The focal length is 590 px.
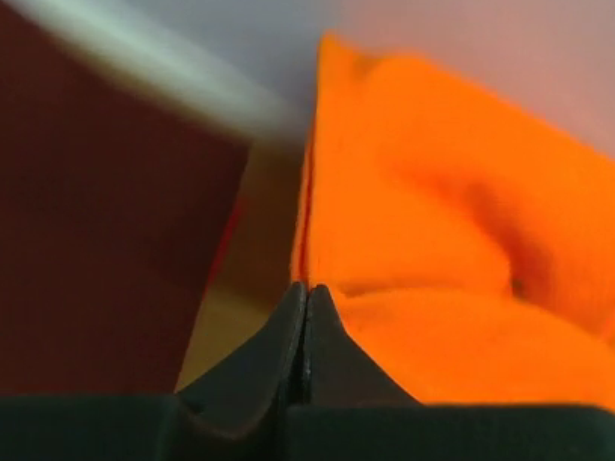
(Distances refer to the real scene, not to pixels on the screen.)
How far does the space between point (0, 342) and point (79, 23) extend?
0.829ft

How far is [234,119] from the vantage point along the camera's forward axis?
482 mm

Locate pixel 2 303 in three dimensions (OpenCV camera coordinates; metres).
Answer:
(-0.152, 0.037, 0.300)

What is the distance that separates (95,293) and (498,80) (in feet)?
0.996

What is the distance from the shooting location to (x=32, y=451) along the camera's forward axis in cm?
3.3

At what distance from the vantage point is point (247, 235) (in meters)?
0.459

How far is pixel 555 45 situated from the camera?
38.3 centimetres

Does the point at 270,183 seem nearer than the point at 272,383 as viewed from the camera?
No

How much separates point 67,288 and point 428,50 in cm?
27.8

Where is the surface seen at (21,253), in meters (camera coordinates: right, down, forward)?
(-0.149, 0.012, 0.314)

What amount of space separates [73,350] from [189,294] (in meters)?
0.074

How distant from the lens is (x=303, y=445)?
0.033 m

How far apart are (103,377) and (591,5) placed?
359 millimetres

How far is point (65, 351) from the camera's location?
30.9 cm

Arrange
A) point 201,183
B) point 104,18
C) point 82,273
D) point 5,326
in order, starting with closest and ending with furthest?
point 5,326 → point 82,273 → point 201,183 → point 104,18

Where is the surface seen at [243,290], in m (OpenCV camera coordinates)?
(-0.047, 0.044, 0.439)

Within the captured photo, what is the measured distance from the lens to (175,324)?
0.349 m

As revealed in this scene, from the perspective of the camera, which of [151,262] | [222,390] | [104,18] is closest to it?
[222,390]

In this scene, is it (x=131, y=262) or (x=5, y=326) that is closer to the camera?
(x=5, y=326)

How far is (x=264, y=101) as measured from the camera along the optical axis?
481mm

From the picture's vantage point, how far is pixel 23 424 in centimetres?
3.4

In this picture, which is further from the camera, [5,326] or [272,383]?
[5,326]

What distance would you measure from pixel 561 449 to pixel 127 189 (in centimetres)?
35.5
